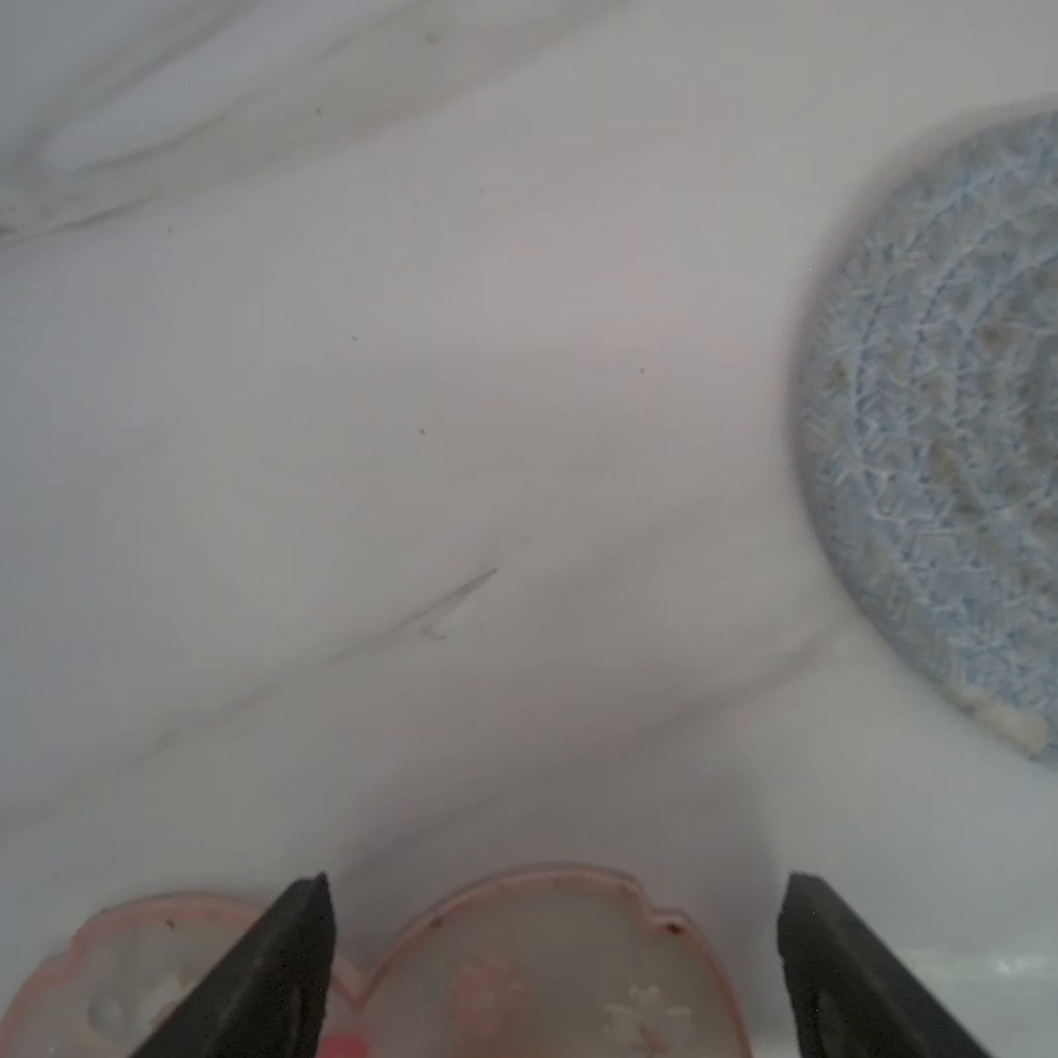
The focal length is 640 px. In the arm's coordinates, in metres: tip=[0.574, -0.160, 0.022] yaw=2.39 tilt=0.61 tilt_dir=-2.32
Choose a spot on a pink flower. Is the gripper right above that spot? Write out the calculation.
Pink flower: pixel (545, 986)
Spot straight below the gripper: (560, 900)
Error right in the image: about -0.003 m
Error up in the image: about -0.012 m
Image right, in the arm's axes = (cos(yaw), sin(yaw)) = (cos(2.39), sin(2.39)) = (-0.731, 0.683)
Image up, in the arm's axes = (-sin(yaw), cos(yaw)) = (-0.683, -0.731)
Move = error right * image right + error up * image up = -0.003 * (-0.731, 0.683) + (-0.012) * (-0.683, -0.731) = (0.010, 0.007) m
Target = tip + move = (0.574, -0.160) + (0.010, 0.007) = (0.584, -0.153) m
Length of the move = sqrt(0.010^2 + 0.007^2) = 0.012 m
Lined up (within 0.02 m)? 0.012 < 0.02, so yes
